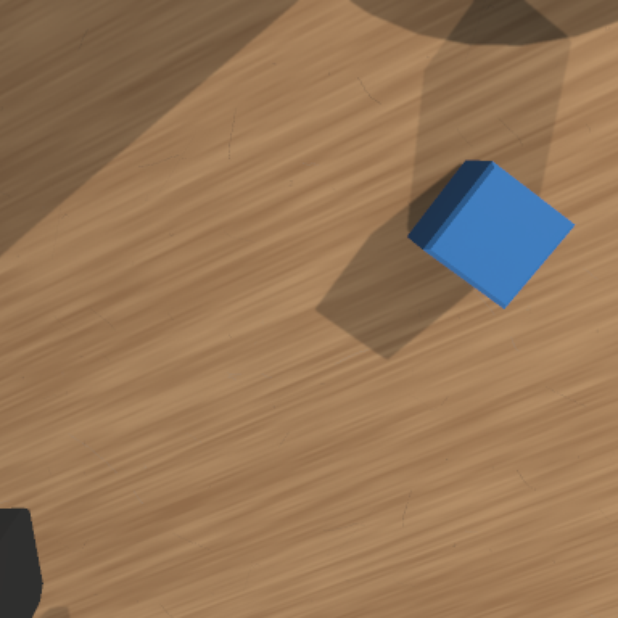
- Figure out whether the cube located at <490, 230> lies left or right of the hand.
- To center on the cube located at <490, 230>, the arm must translate right.
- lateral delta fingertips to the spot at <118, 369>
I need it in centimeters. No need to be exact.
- Lining my fingers up with the spot at <118, 369> takes a sideways move of 7 cm left.
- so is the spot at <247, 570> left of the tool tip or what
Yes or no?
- Yes.
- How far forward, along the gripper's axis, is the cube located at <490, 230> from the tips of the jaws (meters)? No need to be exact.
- The gripper's remaining advance to be level with the cube located at <490, 230> is 0.10 m.
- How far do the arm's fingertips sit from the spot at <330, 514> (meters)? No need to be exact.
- Measured at the fingertips, my distance to the spot at <330, 514> is 0.16 m.
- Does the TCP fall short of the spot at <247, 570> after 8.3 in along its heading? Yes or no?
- No.
